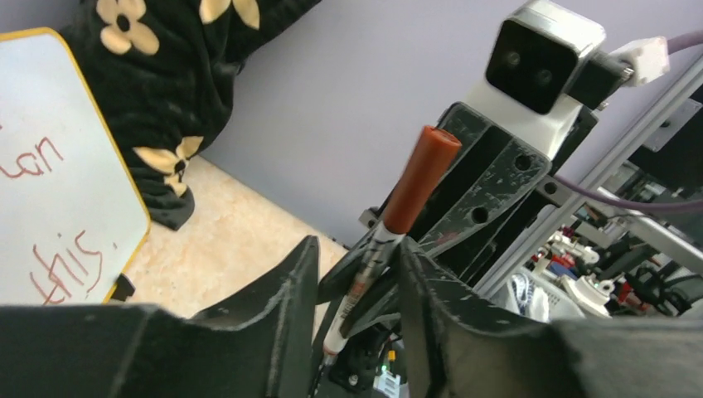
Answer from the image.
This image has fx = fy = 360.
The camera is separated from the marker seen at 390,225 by 12.9 cm.
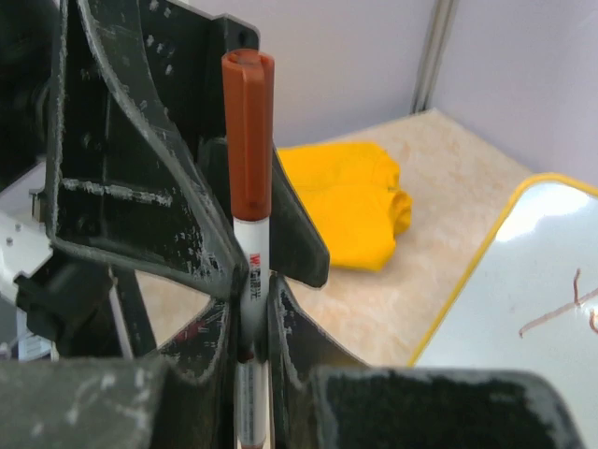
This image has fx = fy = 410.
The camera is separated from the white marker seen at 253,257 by 11.4 cm.
